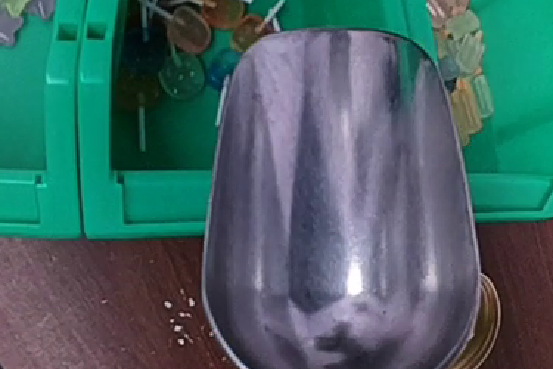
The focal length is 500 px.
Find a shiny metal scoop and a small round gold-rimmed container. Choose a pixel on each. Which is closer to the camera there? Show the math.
Shiny metal scoop: at (341, 259), depth ≈ 9.6 cm
Small round gold-rimmed container: at (488, 338), depth ≈ 34.6 cm
Compare the depths: 9.6 < 34.6
Answer: shiny metal scoop
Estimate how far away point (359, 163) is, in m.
0.10
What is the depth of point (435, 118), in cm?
11.2
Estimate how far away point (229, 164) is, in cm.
10.7
